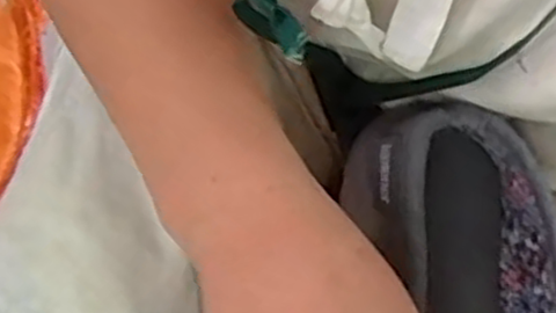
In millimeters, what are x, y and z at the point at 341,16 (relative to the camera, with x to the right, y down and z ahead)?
(19, -44, 260)

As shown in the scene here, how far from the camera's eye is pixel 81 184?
0.348 metres

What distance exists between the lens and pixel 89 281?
0.326 m

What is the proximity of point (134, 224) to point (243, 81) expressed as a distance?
3.79 inches

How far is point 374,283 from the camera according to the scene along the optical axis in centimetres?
26.6

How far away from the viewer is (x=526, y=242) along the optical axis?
1.145 ft

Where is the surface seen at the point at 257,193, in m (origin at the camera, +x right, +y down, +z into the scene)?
(-0.007, 0.012, 0.264)

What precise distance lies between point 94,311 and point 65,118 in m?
0.097

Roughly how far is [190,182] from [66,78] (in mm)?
142

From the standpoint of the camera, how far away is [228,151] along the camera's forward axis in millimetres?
268

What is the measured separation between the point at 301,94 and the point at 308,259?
0.133 m

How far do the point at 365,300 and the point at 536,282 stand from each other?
0.355ft

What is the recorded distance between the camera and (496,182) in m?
0.366

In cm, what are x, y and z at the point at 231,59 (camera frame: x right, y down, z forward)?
(-1.6, -3.3, 28.2)

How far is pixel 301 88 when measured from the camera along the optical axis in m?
0.381

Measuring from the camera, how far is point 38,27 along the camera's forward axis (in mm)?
571

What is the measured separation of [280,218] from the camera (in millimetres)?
264

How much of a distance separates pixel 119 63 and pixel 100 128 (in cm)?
7.8
